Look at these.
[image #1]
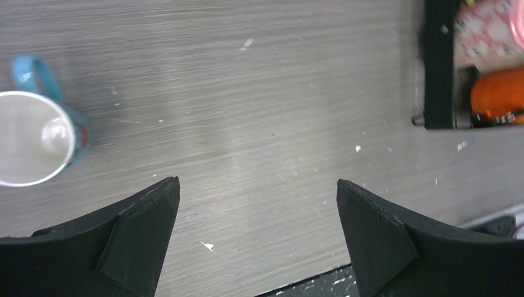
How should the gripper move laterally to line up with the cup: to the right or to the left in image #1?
left
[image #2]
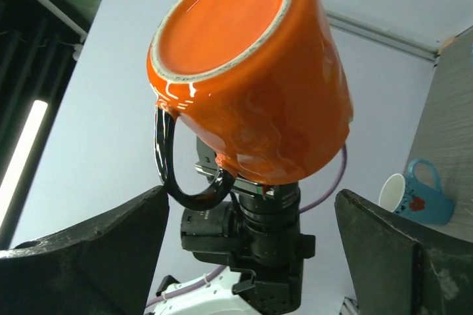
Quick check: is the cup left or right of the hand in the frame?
right
